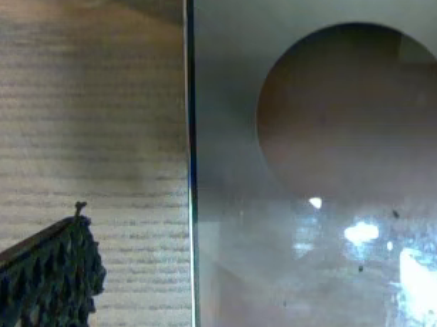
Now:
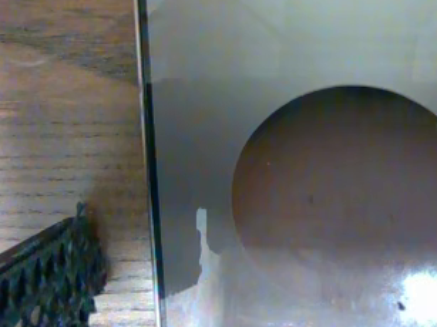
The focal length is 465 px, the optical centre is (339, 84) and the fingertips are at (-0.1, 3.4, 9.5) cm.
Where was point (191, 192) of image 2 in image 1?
[222, 118]
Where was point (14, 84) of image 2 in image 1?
[75, 22]
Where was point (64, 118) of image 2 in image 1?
[115, 52]
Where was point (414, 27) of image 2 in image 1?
out of view
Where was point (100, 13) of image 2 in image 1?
out of view
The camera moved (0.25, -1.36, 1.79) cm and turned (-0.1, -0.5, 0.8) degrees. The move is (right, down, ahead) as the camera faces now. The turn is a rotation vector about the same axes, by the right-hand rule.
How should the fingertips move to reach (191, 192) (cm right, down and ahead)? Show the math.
In image 1: (222, 118)
Lens distortion: small
Without the rotation = (222, 118) rotated by (0.1, 0.5, -0.8) degrees = (227, 119)
Shift in y = 119 - 192 = -73 px
Pixels from centre = 119 - 84 = 35 px
Depth = (focal length * move down - pixels from centre * move ahead) / shift = (465 * (-1.36) - 35 * 1.79) / (-73) = (-632.4 - 62.65) / (-73) = -695.05 / (-73) = 9.5 cm
Right of the camera = (x - centre x) * depth / focal length = (191 - 339) * 9.5 / 465 = -3.0 cm
Down from the camera = (y - centre y) * depth / focal length = (192 - 84) * 9.5 / 465 = 2.2 cm
From the fingertips = (right, down, depth) - fingertips = (-3.0, 2.2, 9.5) - (-0.1, 3.4, 9.5) = (-2.9, -1.2, 0.0) cm
Between the fingers? maybe
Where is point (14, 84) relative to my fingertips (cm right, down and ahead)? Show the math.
In image 1: (75, 22)
Lens distortion: small
Without the rotation = (75, 22) rotated by (0.1, 0.5, -0.8) degrees = (79, 25)
Shift in x = 79 - 14 = 65 px
Pixels from centre = 79 - 339 = -260 px
Depth = (focal length * move right - pixels from centre * move ahead) / shift = (465 * 0.25 - (-260) * 1.79) / 65 = (116.25 - (-465.4)) / 65 = 581.65 / 65 = 8.9 cm
Right of the camera = (x - centre x) * depth / focal length = (14 - 339) * 8.9 / 465 = -6.2 cm
Down from the camera = (y - centre y) * depth / focal length = (84 - 84) * 8.9 / 465 = 0.0 cm
From the fingertips = (right, down, depth) - fingertips = (-6.2, 0.0, 8.9) - (-0.1, 3.4, 9.5) = (-6.1, -3.4, -0.6) cm
Between the fingers? no
